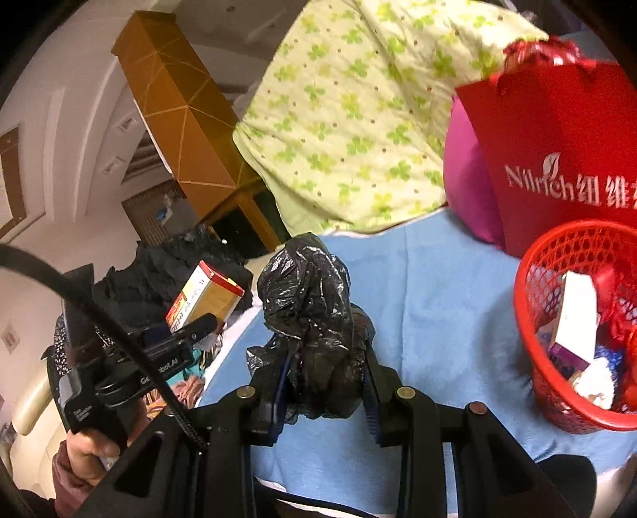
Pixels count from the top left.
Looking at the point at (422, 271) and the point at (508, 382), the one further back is the point at (422, 271).
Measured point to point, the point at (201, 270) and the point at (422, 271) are 43.6 centimeters apart.
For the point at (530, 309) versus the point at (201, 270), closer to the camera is the point at (530, 309).
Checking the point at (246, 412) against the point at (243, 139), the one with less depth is the point at (246, 412).
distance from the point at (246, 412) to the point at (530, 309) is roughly 22.0 centimeters
